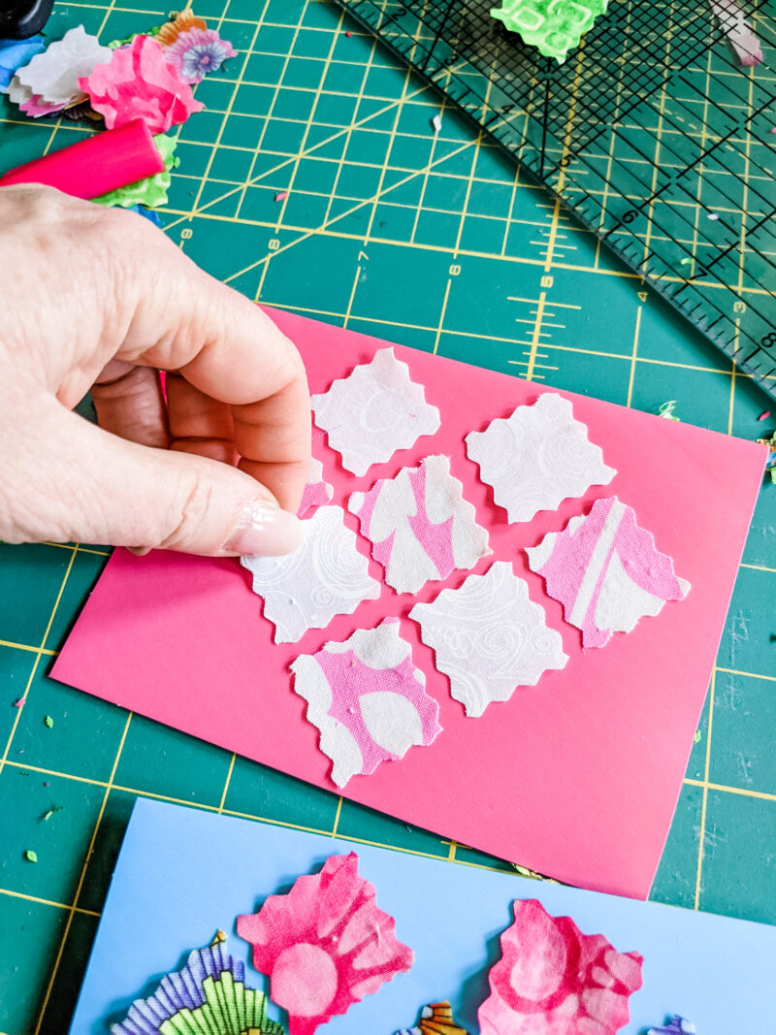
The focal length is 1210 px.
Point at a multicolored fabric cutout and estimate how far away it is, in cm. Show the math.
Position in the image: (366, 700)
Edges: (353, 634), (373, 771)
Size in pixels = √((373 − 353)² + (771 − 634)²) = 138 px
Physical size ≈ 3.1 cm
Distance = focal length × physical size / size in pixels = 1210 × 3.1 / 138 = 27.2 cm
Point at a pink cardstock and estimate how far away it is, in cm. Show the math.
Position in the image: (529, 745)
Edges: (68, 642), (715, 642)
Size in pixels = 715 − 68 = 647 px
Physical size ≈ 14.8 cm
Distance = focal length × physical size / size in pixels = 1210 × 14.8 / 647 = 27.7 cm
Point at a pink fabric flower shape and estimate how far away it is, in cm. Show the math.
Position in the image: (140, 88)
Edges: (80, 79), (202, 107)
Size in pixels = √((202 − 80)² + (107 − 79)²) = 125 px
Physical size ≈ 3.5 cm
Distance = focal length × physical size / size in pixels = 1210 × 3.5 / 125 = 33.9 cm
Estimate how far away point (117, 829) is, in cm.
27.2
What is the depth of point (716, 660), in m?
0.28
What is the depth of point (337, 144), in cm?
33.8
